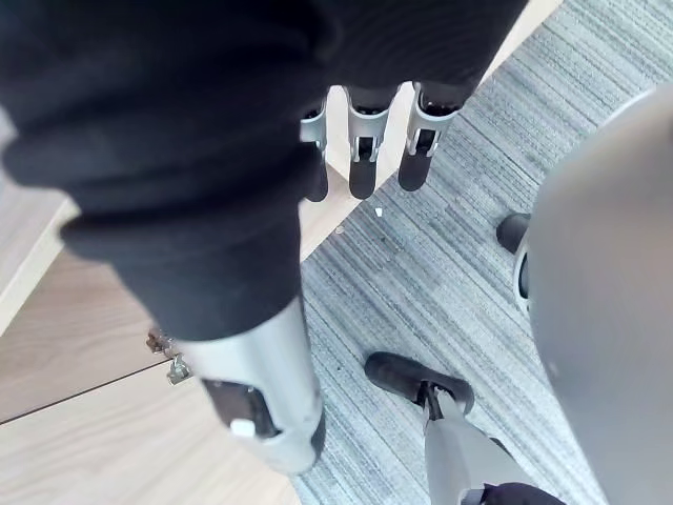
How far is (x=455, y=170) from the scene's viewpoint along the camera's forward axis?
56.0 cm

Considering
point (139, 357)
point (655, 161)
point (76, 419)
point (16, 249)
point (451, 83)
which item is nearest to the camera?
point (451, 83)

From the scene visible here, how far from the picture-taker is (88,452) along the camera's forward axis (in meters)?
0.361

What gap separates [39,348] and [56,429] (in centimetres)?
10.1

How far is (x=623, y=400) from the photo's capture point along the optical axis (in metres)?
0.159

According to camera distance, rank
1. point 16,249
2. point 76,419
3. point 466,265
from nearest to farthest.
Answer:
point 16,249 < point 76,419 < point 466,265

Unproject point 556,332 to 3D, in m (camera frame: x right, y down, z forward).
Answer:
(0.141, 0.042, 0.195)

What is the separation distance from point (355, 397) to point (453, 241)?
1.135 ft

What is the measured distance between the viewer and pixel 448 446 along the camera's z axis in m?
0.364

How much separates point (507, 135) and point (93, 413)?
726 mm

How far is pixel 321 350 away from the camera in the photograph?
2.094ft

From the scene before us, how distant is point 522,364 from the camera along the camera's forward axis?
0.534 metres

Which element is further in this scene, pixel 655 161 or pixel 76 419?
pixel 76 419

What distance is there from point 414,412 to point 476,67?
0.623 meters

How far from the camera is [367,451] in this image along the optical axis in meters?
0.611

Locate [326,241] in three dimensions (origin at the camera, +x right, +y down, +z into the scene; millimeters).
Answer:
(-1, -46, 635)

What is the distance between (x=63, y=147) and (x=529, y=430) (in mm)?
683

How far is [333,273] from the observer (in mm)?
629

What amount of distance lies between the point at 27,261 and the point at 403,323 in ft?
1.710

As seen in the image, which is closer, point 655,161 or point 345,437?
point 655,161

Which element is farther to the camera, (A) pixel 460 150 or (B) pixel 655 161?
(A) pixel 460 150

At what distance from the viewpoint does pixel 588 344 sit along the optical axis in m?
0.173

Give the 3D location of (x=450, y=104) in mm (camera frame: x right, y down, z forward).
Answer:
(41, -53, 106)
